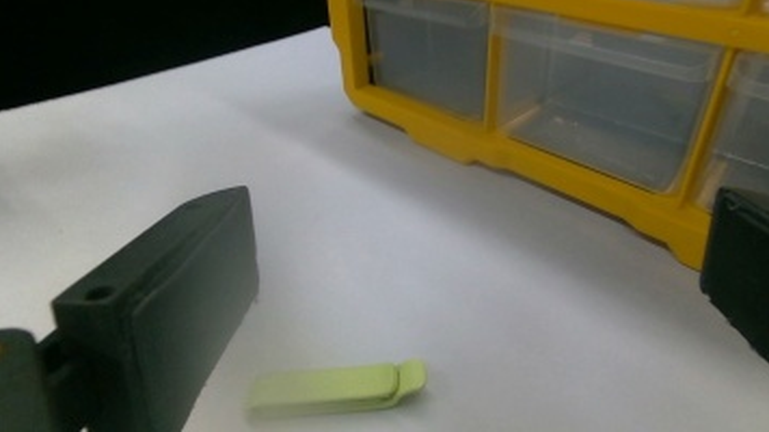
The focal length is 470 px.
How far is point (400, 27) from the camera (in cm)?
32.6
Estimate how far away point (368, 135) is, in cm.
35.2
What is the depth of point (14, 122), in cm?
37.5
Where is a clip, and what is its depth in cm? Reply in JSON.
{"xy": [338, 389], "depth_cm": 17.0}
